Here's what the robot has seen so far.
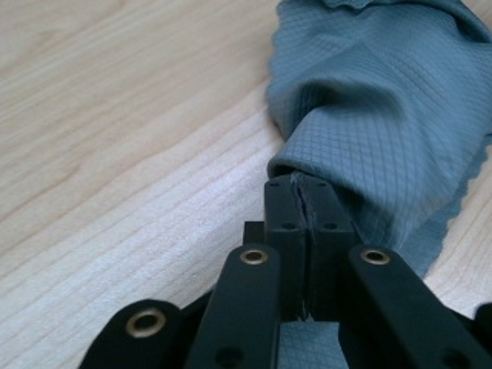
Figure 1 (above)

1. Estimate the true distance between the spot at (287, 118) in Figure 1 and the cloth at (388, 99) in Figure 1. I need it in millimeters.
About 51 millimeters
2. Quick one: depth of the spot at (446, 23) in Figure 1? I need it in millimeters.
About 153 millimeters
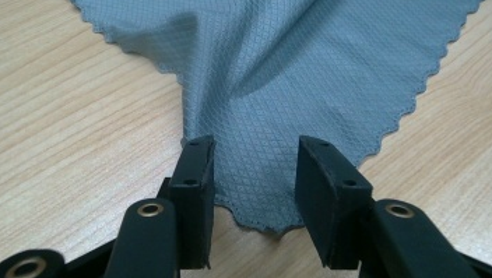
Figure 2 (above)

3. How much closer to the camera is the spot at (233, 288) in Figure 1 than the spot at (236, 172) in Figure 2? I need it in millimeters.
38 millimeters
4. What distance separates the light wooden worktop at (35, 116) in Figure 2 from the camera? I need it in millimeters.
About 132 millimeters
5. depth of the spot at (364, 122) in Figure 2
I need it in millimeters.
About 123 millimeters
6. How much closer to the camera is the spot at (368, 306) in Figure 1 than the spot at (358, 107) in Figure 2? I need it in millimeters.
68 millimeters
